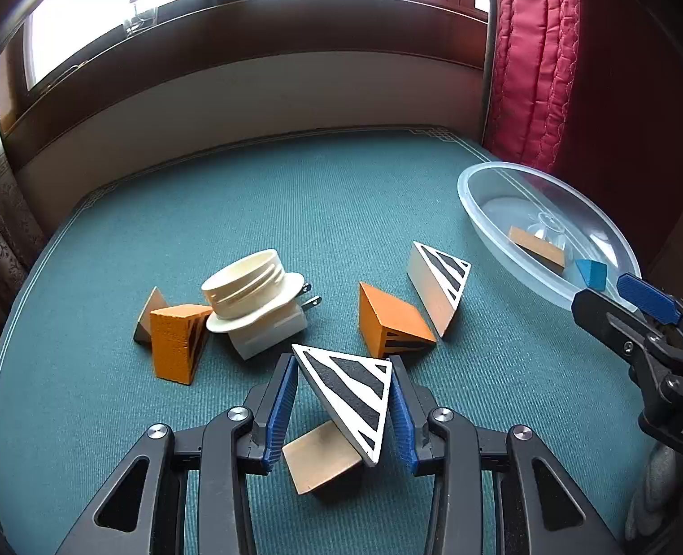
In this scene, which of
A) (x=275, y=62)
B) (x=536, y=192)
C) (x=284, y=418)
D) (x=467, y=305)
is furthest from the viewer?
(x=275, y=62)

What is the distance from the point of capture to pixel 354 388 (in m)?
0.097

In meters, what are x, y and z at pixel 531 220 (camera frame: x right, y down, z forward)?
(0.214, -0.066, 0.253)

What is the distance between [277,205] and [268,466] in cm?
24.4

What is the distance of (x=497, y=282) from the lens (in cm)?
19.3

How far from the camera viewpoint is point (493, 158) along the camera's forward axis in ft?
1.230

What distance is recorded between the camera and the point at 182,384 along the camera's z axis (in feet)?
0.454

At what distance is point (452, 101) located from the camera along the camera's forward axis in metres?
0.440

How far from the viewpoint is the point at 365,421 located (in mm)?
87

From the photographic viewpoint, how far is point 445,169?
0.331 meters

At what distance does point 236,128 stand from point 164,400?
0.447 meters

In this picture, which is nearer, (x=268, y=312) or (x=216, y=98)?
(x=268, y=312)

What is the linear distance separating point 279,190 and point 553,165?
14.36 inches

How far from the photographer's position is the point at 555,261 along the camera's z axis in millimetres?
188

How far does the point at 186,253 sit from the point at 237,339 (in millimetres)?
130

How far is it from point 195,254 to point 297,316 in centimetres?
13.3

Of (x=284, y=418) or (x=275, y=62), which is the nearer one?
(x=284, y=418)

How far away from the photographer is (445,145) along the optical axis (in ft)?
1.312

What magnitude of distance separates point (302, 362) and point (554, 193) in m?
0.368

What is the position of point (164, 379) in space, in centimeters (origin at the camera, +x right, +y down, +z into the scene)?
(-11.3, 6.4, 14.0)

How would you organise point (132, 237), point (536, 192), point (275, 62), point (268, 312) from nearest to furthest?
point (268, 312)
point (132, 237)
point (536, 192)
point (275, 62)

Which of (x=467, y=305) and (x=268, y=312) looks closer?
(x=268, y=312)

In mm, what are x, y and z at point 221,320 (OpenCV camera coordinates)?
(-67, 24, 144)
